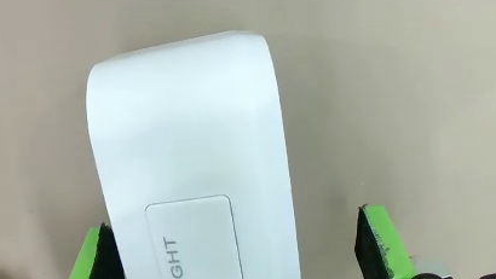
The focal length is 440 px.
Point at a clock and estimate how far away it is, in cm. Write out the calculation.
Location: (186, 122)
Edges: (110, 221), (291, 197)
Size in the image = √((291 − 110)² + (221 − 197)²) = 183 px
Real size ≈ 4.7 cm
Depth = focal length × real size / size in the image = 440 × 4.7 / 183 = 11.3 cm
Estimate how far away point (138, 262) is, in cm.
11.0
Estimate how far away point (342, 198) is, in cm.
18.5
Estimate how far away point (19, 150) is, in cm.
17.4
